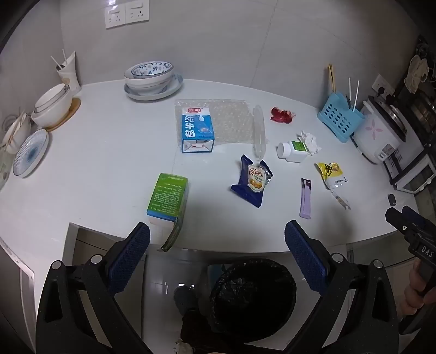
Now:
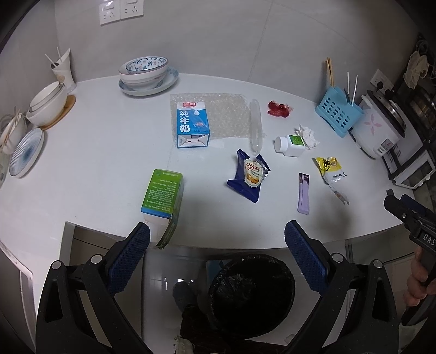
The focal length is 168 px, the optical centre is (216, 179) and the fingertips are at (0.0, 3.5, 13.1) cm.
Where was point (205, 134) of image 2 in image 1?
[210, 139]
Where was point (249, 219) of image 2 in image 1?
[252, 223]
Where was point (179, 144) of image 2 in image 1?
[184, 149]
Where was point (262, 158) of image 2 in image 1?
[265, 163]
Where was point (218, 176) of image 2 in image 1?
[222, 181]
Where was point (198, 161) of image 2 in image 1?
[202, 165]
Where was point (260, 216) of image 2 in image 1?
[263, 220]
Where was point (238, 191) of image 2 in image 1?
[241, 196]
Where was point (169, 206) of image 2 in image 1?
[174, 209]
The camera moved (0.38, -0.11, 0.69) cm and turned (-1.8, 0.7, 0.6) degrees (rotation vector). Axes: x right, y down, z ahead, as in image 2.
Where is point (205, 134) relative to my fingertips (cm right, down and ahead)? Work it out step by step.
In image 1: (210, 139)
Lens distortion: small
Without the rotation = (210, 139) rotated by (1.8, -0.7, -0.6) degrees = (207, 133)
Shift in x = 207 - 205 = 2 px, too small to triangulate
Depth by eye ≈ 31.9 cm
Right of the camera ≈ -2.1 cm
Down from the camera ≈ -8.8 cm
From the fingertips = (right, down, depth) - fingertips = (-2.1, -8.8, 31.9) - (0.0, 3.5, 13.1) = (-2.1, -12.3, 18.8) cm
Would closing now pinch that exact spot? no
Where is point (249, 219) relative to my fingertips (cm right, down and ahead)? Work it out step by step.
In image 1: (252, 223)
Lens distortion: small
Without the rotation = (252, 223) rotated by (1.8, -0.7, -0.6) degrees = (250, 217)
Shift in y = 217 - 219 = -2 px, too small to triangulate
Depth by eye ≈ 29.3 cm
Right of the camera ≈ 6.0 cm
Down from the camera ≈ 7.3 cm
From the fingertips = (right, down, depth) - fingertips = (6.0, 7.3, 29.3) - (0.0, 3.5, 13.1) = (6.0, 3.8, 16.2) cm
Would closing now pinch that exact spot? no
